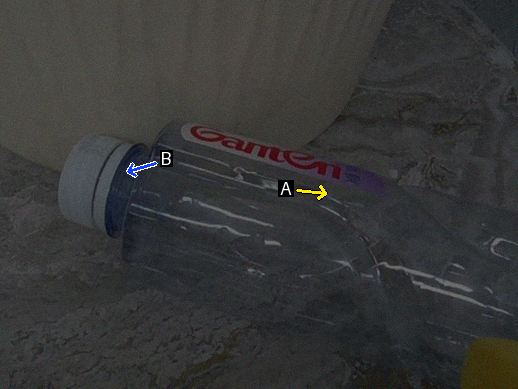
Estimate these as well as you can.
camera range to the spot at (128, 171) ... 0.15 metres
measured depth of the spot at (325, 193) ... 0.15 metres
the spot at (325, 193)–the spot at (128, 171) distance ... 0.06 metres
